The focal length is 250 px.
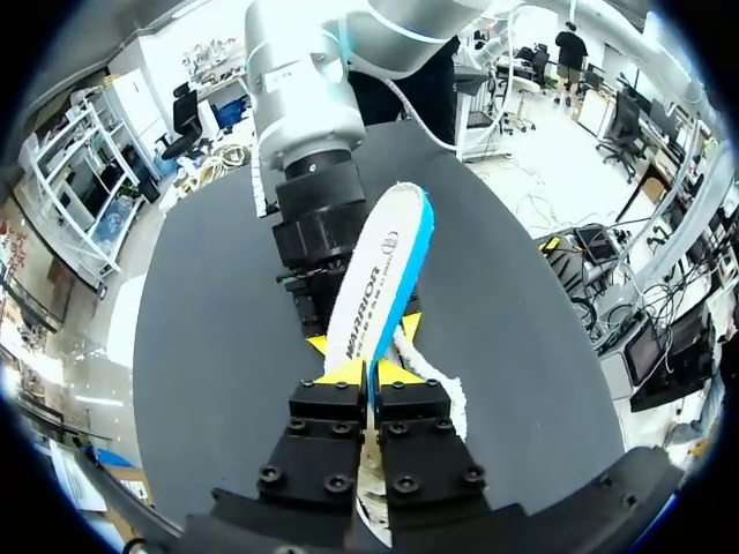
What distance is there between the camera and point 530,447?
165mm

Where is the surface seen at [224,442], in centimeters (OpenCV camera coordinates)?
(-17.6, 20.4, 19.8)

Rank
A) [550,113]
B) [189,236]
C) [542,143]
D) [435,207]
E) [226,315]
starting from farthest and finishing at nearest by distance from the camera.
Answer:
1. [550,113]
2. [542,143]
3. [189,236]
4. [435,207]
5. [226,315]

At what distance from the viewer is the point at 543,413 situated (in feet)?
0.59

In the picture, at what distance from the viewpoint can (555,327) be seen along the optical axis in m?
0.23

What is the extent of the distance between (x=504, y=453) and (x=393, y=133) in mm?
581

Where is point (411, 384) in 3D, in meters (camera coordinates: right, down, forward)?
(0.016, 0.045, 0.088)

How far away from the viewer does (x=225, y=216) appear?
0.40 meters

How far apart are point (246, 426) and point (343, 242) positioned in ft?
0.77

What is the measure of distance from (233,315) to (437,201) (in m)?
0.33

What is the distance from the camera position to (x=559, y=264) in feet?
2.85

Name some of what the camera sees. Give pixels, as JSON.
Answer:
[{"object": "insole", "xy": [387, 260]}, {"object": "shoe", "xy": [445, 387]}]

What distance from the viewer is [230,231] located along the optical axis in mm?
372

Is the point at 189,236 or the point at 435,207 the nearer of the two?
the point at 435,207

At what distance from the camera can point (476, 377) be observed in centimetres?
21.8

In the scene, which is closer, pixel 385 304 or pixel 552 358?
pixel 385 304

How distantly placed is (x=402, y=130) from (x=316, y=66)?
0.38 meters

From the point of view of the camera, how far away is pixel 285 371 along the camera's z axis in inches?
9.57
